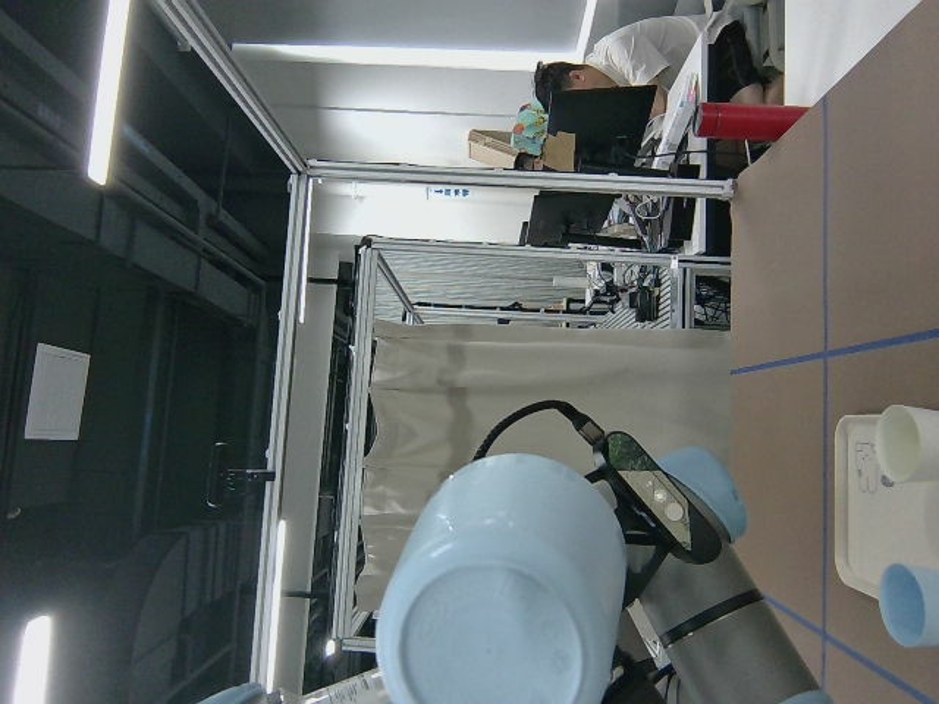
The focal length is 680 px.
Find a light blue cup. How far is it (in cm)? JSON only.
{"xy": [503, 602], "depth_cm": 29.8}
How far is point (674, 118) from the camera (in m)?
2.27
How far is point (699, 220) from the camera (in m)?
2.04
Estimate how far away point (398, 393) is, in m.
2.00
